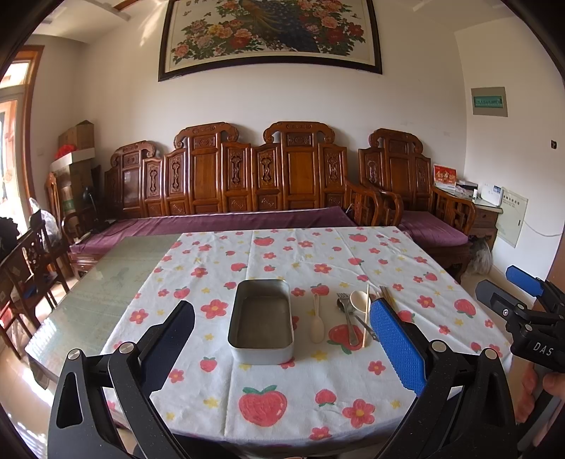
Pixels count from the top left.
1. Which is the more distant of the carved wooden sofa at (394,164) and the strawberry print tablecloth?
the carved wooden sofa
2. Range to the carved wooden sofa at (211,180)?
approximately 150.8 cm
